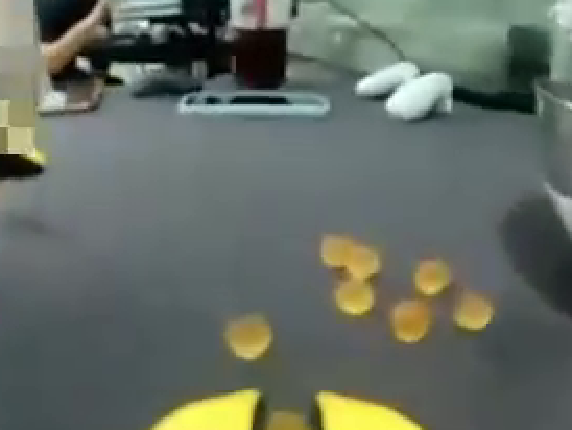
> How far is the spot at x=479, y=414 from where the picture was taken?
123mm.
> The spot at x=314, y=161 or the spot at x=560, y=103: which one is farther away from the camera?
The spot at x=314, y=161.
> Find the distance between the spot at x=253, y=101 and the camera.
493mm.
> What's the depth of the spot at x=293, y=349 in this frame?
153mm.
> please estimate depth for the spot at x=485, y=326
163mm.
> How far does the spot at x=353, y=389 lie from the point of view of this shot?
136mm.
